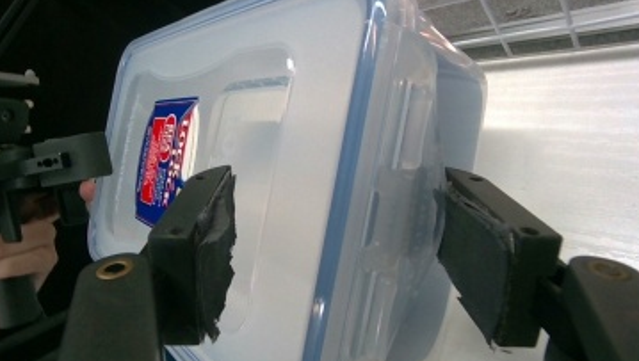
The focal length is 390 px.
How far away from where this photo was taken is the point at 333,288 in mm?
78

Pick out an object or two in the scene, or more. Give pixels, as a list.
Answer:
- red-and-blue label [164,157]

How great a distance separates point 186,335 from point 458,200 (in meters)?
0.065

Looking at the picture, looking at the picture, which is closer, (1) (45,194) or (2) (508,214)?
(2) (508,214)

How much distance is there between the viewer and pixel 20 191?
0.683ft

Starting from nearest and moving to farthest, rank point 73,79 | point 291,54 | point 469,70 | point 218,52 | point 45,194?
1. point 291,54
2. point 469,70
3. point 218,52
4. point 45,194
5. point 73,79

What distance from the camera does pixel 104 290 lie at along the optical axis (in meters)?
0.059

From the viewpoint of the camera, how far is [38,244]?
0.794ft

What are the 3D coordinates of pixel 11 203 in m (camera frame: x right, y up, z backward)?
(-0.170, -0.013, -0.205)

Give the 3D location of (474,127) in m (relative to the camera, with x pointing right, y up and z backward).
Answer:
(0.053, 0.019, -0.136)

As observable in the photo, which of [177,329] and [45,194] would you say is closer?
[177,329]

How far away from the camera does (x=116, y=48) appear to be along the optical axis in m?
1.075

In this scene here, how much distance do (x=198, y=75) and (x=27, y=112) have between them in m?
0.169

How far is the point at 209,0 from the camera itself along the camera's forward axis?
126.6 cm

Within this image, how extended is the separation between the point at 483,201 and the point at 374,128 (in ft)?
0.095

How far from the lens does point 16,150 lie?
0.192m

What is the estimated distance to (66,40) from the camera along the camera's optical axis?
98.3 cm

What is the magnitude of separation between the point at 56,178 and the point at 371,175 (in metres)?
0.189
